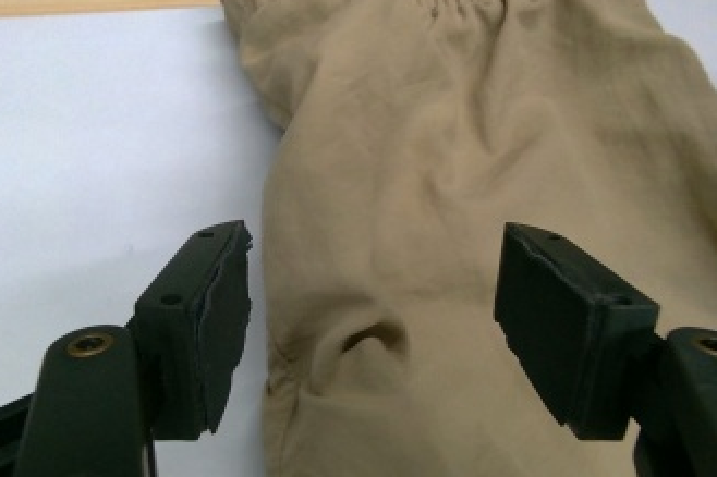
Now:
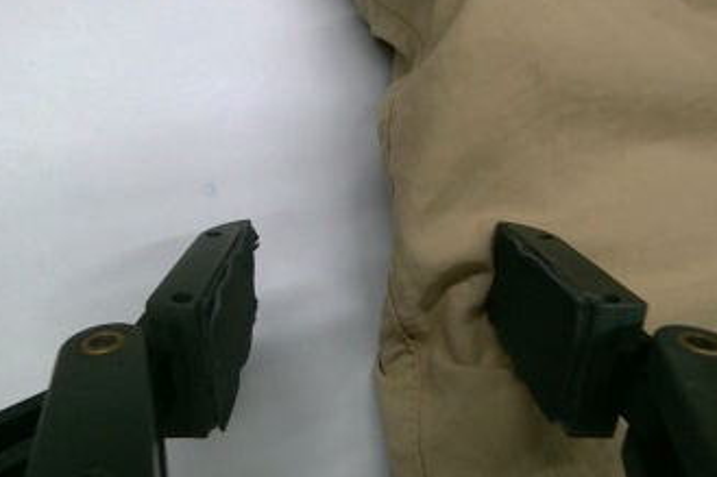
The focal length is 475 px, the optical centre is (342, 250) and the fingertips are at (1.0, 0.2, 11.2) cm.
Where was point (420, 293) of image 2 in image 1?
[290, 326]
